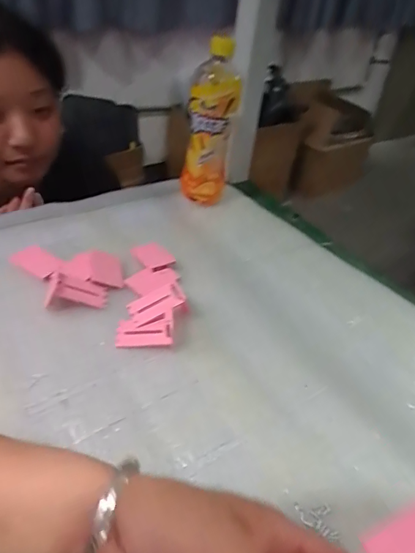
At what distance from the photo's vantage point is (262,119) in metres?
2.404

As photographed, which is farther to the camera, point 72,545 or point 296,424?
point 296,424

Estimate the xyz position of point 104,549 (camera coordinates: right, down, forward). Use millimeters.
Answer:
(-45, 119, 190)

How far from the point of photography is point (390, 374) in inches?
16.98

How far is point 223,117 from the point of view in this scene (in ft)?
1.940

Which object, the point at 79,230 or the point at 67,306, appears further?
the point at 79,230

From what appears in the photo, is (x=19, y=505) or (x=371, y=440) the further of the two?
(x=371, y=440)

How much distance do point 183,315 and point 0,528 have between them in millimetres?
271

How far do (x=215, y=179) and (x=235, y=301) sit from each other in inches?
9.16

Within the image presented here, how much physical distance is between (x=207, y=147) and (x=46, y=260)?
10.76 inches

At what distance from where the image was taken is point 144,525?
0.191 meters

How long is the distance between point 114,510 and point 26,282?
332 millimetres

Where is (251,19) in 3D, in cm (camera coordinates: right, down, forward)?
(6.1, -35.5, 59.9)

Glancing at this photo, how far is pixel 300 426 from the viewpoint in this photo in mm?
379

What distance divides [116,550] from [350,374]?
298mm

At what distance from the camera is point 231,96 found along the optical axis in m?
0.579

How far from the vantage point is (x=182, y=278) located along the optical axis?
50.1 centimetres

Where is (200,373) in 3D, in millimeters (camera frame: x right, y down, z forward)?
(-7, 90, 401)

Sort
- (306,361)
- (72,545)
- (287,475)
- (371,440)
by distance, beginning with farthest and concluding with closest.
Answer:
(306,361), (371,440), (287,475), (72,545)

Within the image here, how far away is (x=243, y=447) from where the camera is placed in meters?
0.353

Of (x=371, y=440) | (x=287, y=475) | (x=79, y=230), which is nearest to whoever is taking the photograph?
(x=287, y=475)

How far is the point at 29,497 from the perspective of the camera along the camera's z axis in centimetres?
20.7

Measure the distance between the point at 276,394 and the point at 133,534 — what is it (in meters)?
0.232
